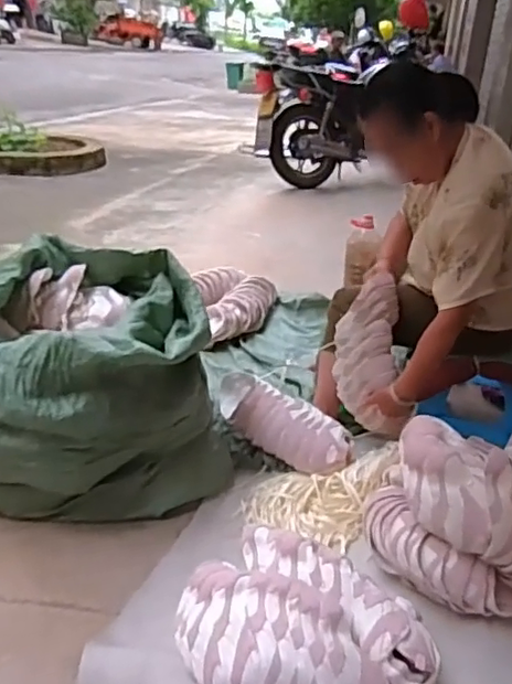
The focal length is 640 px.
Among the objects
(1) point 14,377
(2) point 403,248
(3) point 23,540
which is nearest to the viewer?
(1) point 14,377

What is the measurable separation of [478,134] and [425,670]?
1.074 metres

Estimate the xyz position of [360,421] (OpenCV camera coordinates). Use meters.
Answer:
(0.274, 0.205, 1.576)

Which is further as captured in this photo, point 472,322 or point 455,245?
point 472,322

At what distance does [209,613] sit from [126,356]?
489 millimetres

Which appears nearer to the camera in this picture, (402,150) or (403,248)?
(402,150)

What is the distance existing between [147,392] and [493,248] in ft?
2.622

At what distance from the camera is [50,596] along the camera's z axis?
1284 millimetres

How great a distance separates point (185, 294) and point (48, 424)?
438 millimetres

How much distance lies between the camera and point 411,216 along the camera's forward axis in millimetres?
1610

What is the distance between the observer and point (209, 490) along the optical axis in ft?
5.016

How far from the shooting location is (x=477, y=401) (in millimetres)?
1990

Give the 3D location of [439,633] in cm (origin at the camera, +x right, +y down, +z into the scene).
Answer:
(33.8, 53.2, 108.7)

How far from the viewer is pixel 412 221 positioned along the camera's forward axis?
1.611 metres

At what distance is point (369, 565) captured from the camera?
4.215 ft

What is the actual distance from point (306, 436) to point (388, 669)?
0.664 metres

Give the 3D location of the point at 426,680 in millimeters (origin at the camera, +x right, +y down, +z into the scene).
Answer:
(272, 535, 942)

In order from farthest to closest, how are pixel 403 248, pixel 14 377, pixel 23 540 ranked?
pixel 403 248 → pixel 23 540 → pixel 14 377

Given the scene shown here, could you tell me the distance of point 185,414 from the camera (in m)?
1.444

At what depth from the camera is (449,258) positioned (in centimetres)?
133.5

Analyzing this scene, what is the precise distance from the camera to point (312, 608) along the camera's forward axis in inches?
38.58

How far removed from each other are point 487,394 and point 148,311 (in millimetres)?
1165
